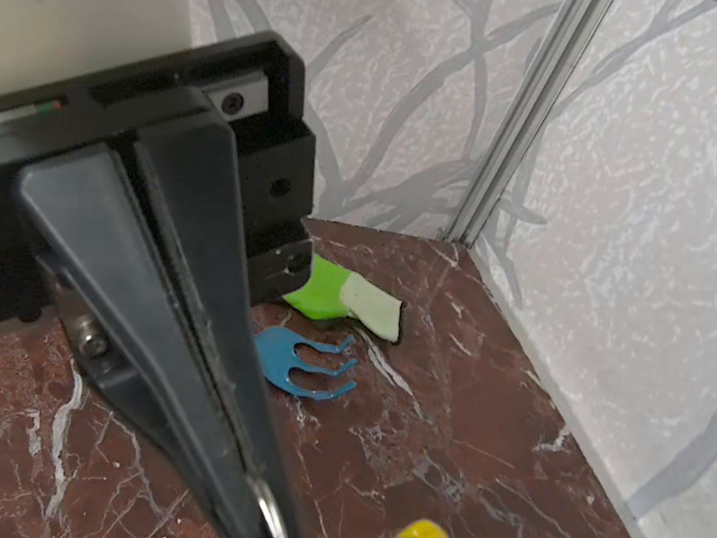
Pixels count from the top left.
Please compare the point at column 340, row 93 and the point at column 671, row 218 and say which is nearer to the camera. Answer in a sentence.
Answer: When the point at column 340, row 93 and the point at column 671, row 218 are compared by distance to the camera, the closer is the point at column 671, row 218.
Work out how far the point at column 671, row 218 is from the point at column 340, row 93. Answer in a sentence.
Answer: As the crow flies, the point at column 671, row 218 to the point at column 340, row 93 is 370 mm.
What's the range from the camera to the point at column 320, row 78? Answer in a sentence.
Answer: In camera coordinates, the point at column 320, row 78 has a depth of 722 mm.
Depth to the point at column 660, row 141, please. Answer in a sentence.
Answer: The point at column 660, row 141 has a depth from the camera of 646 mm.
